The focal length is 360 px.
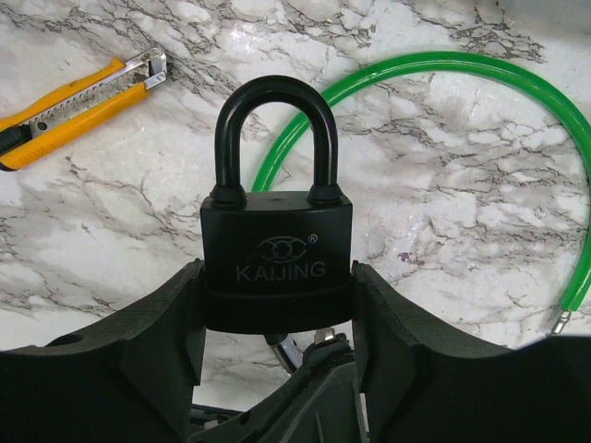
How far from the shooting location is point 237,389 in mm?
354

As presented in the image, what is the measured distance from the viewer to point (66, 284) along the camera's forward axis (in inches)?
11.70

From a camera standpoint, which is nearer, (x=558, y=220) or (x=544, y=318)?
(x=558, y=220)

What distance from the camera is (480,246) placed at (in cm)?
30.4

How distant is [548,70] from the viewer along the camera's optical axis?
0.251 meters

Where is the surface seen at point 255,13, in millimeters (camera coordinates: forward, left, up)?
(228, 27, 135)

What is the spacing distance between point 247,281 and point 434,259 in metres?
0.225

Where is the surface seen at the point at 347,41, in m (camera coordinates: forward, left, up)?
(0.237, -0.032, 0.122)

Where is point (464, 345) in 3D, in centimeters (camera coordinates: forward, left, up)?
(6.6, -3.1, -2.2)

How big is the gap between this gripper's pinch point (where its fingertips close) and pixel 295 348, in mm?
197

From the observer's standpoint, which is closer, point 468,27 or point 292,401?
point 292,401

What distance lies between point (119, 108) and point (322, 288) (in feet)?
0.625

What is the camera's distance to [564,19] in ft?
0.784

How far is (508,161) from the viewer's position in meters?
0.276

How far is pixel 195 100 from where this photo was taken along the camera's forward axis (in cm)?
24.6

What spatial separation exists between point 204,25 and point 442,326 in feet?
0.754

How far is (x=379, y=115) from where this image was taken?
25.7 centimetres

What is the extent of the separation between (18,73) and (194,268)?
0.211 m

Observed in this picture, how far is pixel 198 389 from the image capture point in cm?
35.2

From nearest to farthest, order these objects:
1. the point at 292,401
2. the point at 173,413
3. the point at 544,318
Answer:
the point at 173,413
the point at 292,401
the point at 544,318

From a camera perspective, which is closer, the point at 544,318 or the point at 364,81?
the point at 364,81

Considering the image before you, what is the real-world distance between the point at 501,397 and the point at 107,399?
0.062 metres

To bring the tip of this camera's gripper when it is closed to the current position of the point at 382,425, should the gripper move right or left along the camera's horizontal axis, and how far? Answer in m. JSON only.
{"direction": "right", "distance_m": 0.027}

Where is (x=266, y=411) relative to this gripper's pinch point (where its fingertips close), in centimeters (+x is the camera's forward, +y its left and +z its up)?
(5.3, 1.1, -8.5)

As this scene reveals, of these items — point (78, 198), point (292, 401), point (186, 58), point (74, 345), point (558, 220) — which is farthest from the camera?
point (558, 220)

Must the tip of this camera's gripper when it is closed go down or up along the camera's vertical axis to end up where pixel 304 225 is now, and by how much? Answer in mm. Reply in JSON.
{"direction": "up", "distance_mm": 19}

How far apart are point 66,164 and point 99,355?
24.8 cm
